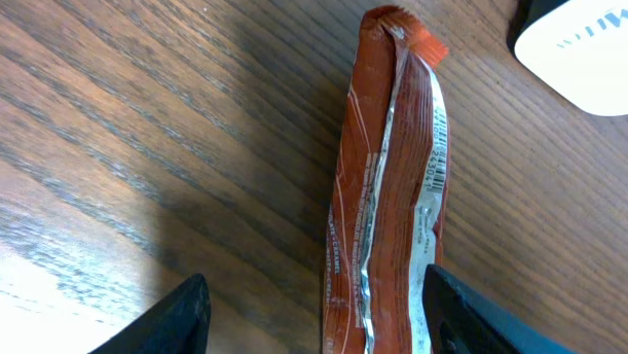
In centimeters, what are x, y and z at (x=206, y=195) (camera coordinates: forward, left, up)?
(11.6, 3.8, -0.6)

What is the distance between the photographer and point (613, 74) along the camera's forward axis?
160mm

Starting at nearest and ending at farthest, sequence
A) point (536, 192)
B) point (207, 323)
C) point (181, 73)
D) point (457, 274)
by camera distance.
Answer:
point (207, 323) → point (181, 73) → point (457, 274) → point (536, 192)

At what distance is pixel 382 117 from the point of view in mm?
101

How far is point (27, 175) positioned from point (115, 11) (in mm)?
59

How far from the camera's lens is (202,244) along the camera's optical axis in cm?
11.5

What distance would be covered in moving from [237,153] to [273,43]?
4.6cm

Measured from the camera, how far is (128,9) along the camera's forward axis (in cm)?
11.0

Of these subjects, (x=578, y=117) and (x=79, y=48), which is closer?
(x=79, y=48)

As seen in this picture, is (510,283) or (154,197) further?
(510,283)

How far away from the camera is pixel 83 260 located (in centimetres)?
10.1

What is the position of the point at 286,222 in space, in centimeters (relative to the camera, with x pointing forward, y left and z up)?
(12.6, 1.1, -1.7)

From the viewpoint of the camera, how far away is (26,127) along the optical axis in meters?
0.10

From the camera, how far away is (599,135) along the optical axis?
20.4 centimetres

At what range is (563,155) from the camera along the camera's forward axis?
0.19 metres

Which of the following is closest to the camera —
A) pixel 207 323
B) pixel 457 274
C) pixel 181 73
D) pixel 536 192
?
pixel 207 323

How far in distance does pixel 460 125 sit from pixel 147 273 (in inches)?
5.85

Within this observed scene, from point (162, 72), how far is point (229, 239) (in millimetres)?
62

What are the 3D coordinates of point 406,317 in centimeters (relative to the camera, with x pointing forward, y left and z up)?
(10.4, -2.9, -4.4)

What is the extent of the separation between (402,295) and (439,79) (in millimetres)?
105

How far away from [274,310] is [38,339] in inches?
2.83

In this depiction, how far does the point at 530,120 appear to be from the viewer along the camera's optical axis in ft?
0.60

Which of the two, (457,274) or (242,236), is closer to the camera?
(242,236)
